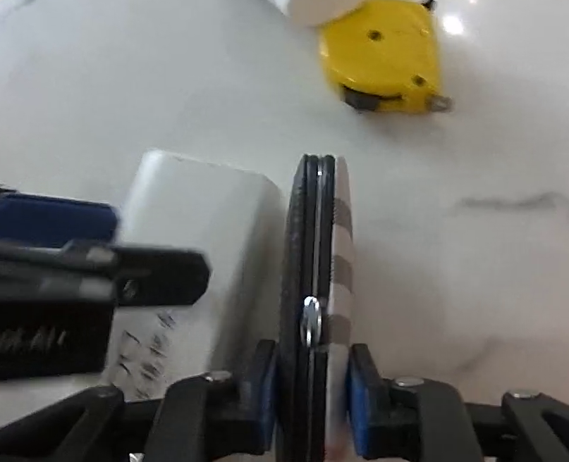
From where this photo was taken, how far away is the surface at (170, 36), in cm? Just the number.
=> 25.5
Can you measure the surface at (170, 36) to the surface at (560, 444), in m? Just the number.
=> 0.250
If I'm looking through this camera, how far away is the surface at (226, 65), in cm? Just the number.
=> 24.3
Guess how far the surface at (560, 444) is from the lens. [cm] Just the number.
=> 6.8
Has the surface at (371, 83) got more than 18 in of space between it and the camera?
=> nope
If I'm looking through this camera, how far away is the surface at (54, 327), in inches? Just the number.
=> 3.8
